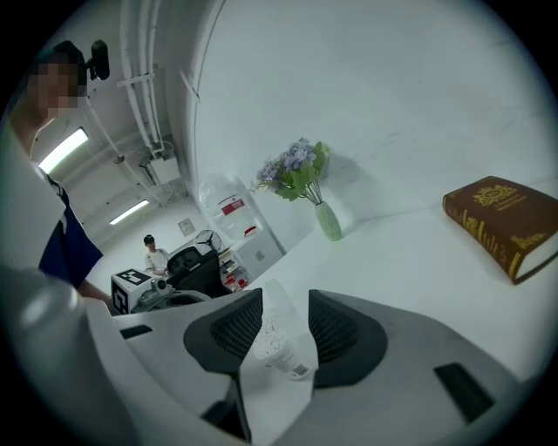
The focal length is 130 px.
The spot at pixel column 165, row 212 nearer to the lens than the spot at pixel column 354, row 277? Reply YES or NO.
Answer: NO.
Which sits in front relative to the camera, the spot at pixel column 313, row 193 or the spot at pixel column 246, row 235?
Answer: The spot at pixel column 313, row 193.
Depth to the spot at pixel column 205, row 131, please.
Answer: ~101.0 centimeters.
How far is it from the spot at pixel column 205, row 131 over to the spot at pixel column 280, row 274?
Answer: ~143.1 centimeters.
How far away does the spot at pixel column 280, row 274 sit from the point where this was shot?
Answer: ~40.2 centimeters.
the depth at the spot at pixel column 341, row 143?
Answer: ~34.4 centimeters.
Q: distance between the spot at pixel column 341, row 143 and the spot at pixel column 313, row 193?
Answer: ~18.4 centimeters.
